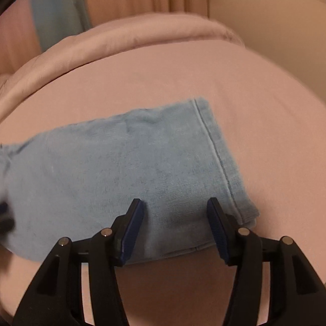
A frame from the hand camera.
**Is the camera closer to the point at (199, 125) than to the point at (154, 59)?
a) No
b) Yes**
b) Yes

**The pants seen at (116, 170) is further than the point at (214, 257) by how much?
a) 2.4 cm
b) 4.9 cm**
b) 4.9 cm

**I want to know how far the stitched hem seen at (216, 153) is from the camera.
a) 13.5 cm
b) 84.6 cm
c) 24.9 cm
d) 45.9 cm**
a) 13.5 cm

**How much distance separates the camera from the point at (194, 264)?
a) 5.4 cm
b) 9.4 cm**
b) 9.4 cm

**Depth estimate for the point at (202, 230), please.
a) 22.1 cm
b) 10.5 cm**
b) 10.5 cm

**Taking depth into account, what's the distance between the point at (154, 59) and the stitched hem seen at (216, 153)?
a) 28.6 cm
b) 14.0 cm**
a) 28.6 cm

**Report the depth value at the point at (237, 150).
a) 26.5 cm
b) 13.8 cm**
b) 13.8 cm

